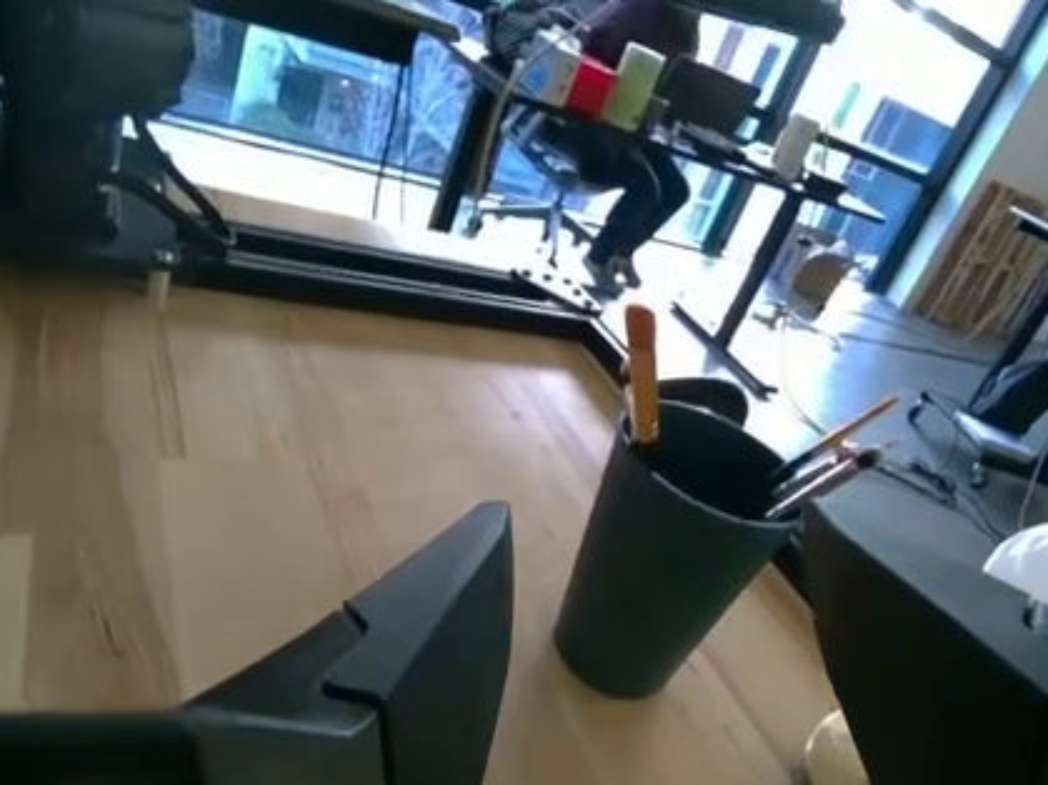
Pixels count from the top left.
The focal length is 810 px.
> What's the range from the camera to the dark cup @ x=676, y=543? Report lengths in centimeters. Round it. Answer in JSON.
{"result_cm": 29}
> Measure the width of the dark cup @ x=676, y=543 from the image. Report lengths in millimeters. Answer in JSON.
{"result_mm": 66}
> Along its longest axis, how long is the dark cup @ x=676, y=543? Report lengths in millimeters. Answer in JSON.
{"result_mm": 121}
